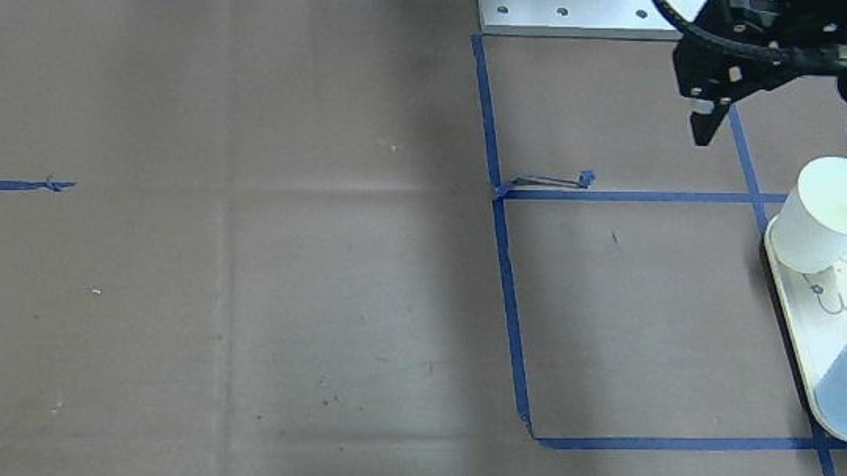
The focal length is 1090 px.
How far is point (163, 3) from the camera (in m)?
1.082
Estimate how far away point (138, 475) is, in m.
0.837
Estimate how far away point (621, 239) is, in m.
0.966
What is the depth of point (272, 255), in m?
0.941
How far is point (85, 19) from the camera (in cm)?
105.6
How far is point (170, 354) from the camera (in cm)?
88.7
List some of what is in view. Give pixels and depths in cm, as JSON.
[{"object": "black corrugated cable conduit", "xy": [697, 38], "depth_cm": 55.6}, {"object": "white plastic cup", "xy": [832, 205], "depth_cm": 94.3}]
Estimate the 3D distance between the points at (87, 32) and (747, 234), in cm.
64.1
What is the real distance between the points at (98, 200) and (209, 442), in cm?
24.9
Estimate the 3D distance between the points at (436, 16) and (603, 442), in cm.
45.9
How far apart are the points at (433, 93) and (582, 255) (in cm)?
21.4
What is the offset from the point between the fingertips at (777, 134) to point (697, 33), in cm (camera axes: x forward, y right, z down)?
-6.3, -6.8, -4.3
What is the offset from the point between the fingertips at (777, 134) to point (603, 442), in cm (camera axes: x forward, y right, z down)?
25.1, -3.2, 21.1
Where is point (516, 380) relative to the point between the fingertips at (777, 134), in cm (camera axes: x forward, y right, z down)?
27.7, -9.6, 16.5
